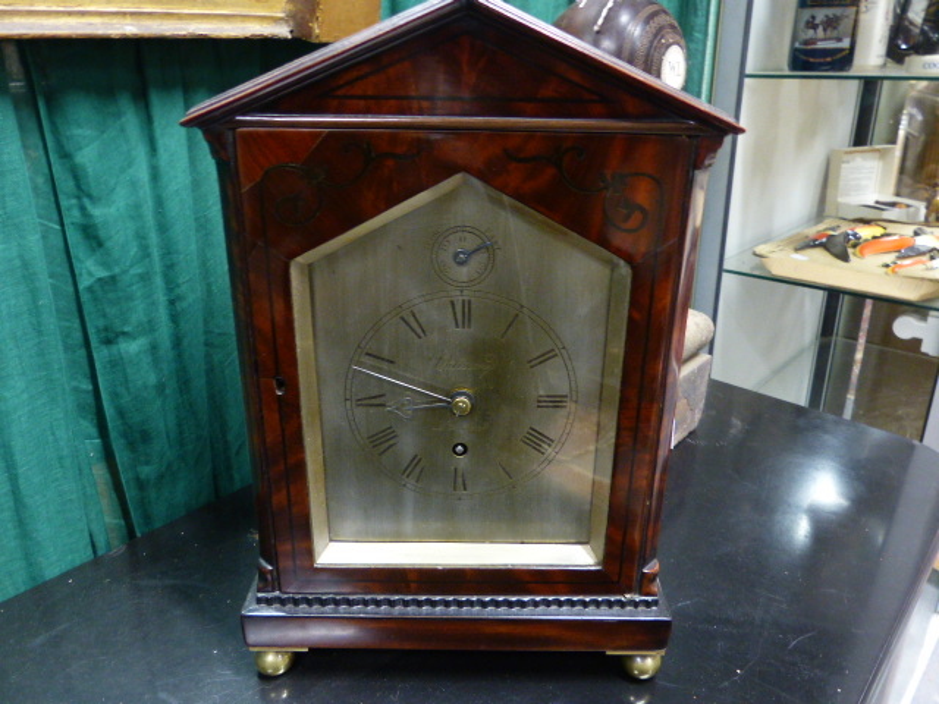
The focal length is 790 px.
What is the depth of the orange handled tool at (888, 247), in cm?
143.9
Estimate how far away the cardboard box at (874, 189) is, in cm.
162.4
